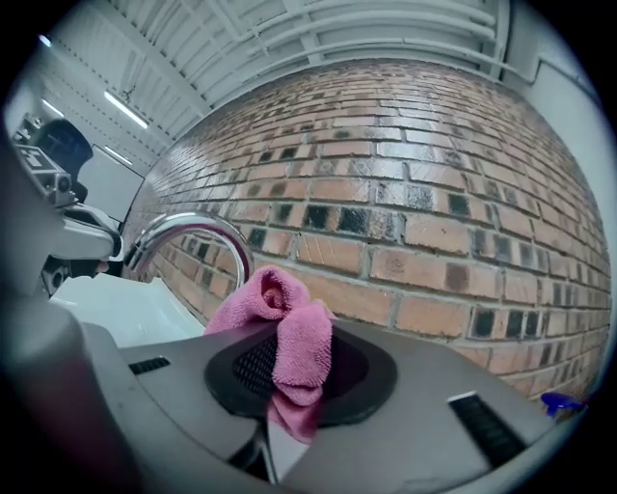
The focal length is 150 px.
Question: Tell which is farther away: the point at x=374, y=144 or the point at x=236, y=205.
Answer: the point at x=236, y=205

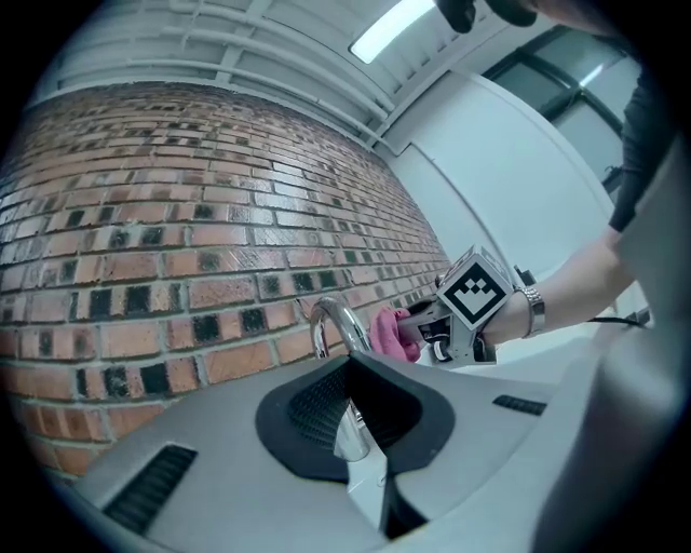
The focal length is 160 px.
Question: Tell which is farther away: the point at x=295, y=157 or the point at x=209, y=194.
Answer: the point at x=295, y=157

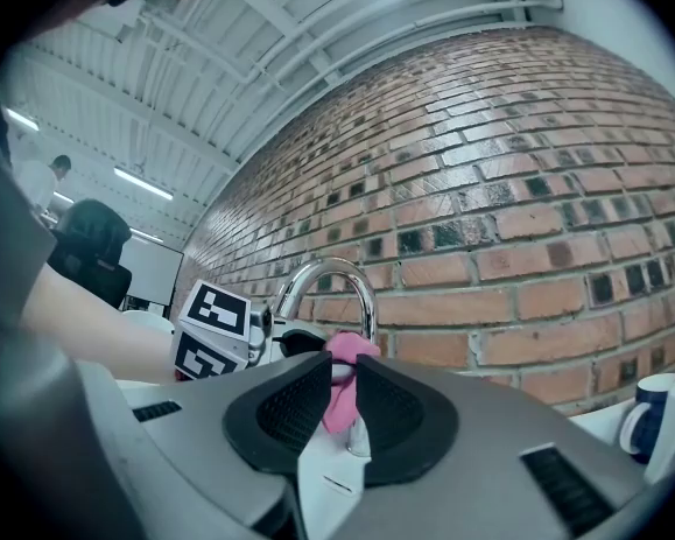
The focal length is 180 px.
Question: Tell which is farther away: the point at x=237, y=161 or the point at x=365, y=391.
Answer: the point at x=237, y=161

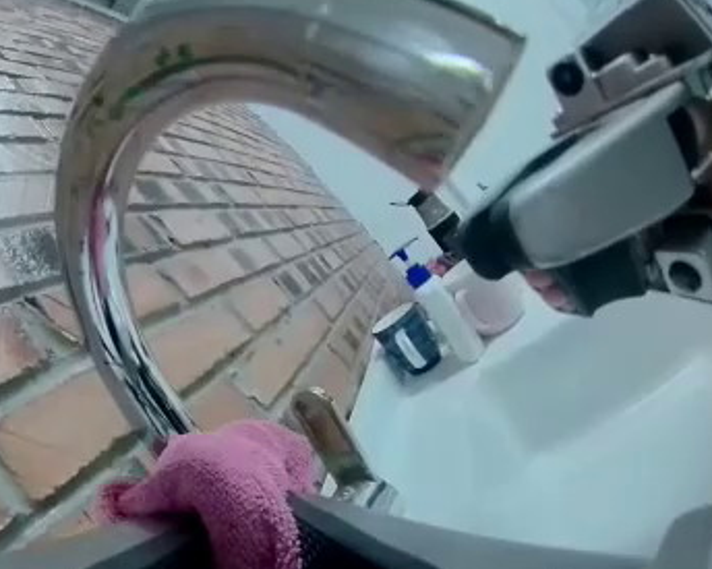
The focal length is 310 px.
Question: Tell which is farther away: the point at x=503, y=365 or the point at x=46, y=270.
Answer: the point at x=503, y=365

